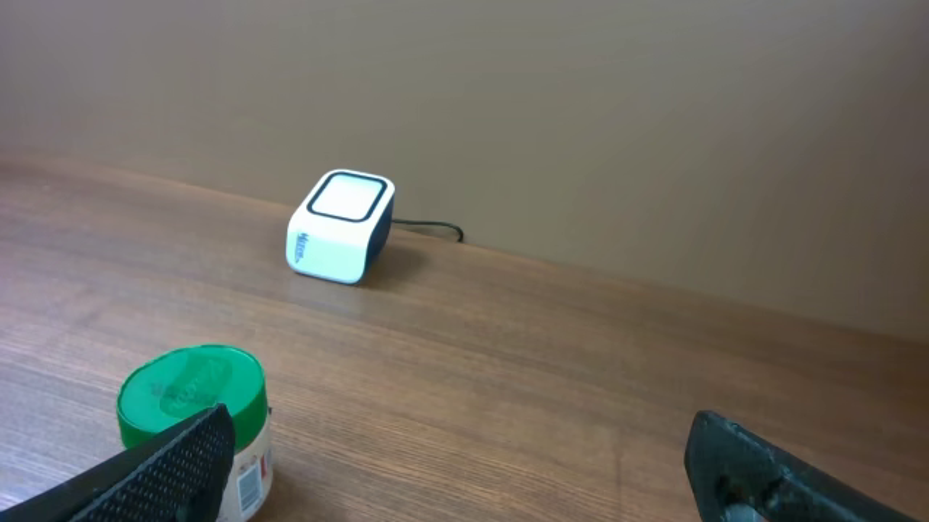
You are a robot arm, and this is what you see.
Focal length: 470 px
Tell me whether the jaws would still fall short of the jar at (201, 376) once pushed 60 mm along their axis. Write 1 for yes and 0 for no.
1
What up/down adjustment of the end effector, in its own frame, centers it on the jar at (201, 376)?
Go 0.081 m down.
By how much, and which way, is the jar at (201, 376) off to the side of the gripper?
My estimate is 0.132 m left.
